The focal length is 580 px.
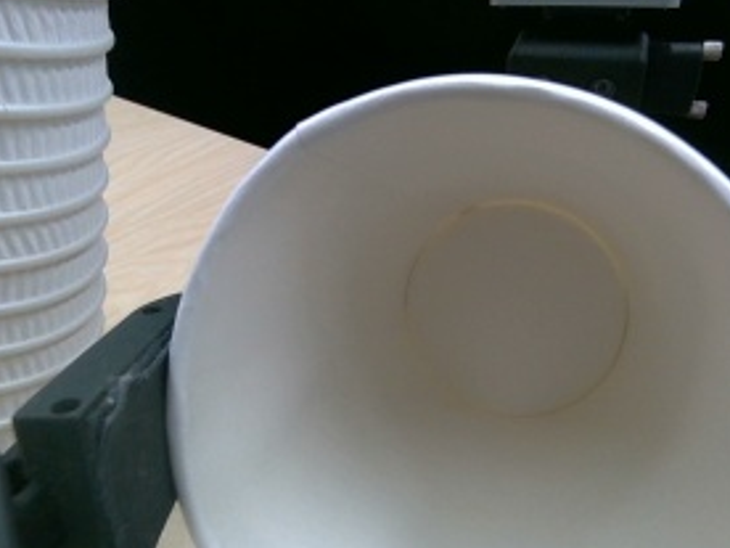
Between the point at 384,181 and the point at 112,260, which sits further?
the point at 112,260

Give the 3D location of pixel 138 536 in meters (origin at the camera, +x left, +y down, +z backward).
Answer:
(0.026, 0.031, -0.068)

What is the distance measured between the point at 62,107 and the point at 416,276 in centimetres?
11.4

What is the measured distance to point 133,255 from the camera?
0.364 meters

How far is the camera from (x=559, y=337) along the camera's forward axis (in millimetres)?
107

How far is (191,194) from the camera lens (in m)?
0.462

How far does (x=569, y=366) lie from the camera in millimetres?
107

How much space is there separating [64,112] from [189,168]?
357 mm

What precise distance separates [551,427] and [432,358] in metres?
0.027

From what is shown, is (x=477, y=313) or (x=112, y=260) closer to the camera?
(x=477, y=313)

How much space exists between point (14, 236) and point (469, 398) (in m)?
0.135

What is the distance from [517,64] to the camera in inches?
7.14

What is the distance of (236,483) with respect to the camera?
7.8 cm

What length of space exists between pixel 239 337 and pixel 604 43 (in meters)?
0.148

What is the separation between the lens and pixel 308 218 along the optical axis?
0.261 ft

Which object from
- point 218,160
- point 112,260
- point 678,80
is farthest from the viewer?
point 218,160

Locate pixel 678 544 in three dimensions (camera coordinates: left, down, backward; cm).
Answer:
(-4.0, 3.4, -7.0)

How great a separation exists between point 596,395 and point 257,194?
7.0cm

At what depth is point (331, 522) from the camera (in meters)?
0.085

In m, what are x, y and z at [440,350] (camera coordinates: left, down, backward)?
(-0.016, 0.016, -0.117)

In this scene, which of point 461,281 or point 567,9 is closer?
point 461,281

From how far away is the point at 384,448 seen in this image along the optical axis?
0.098 meters

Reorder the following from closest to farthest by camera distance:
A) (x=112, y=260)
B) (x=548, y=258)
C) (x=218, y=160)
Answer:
(x=548, y=258) < (x=112, y=260) < (x=218, y=160)
